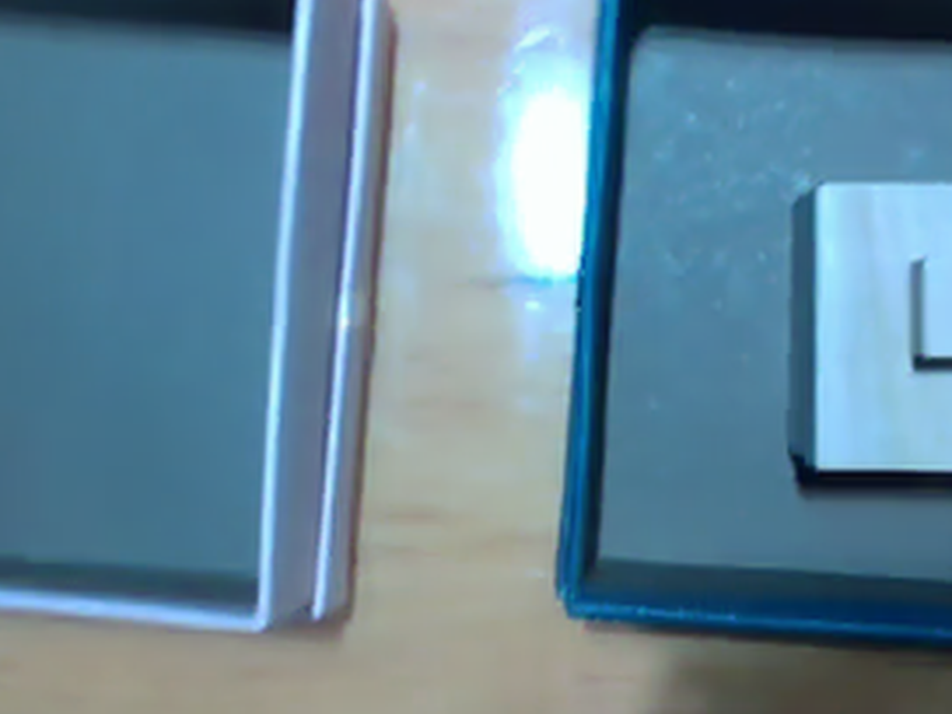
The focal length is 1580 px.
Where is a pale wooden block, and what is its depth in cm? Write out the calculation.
Position in the image: (946, 267)
Opposite edges: (942, 469), (947, 186)
Apparent size = √((947 - 942)² + (469 - 186)²) = 283 px
Real size ≈ 6.0 cm
Distance from the camera = focal length · real size / apparent size = 1580 · 6.0 / 283 = 33.5 cm
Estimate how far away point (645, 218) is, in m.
0.397
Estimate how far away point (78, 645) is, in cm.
41.3
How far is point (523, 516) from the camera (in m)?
0.408
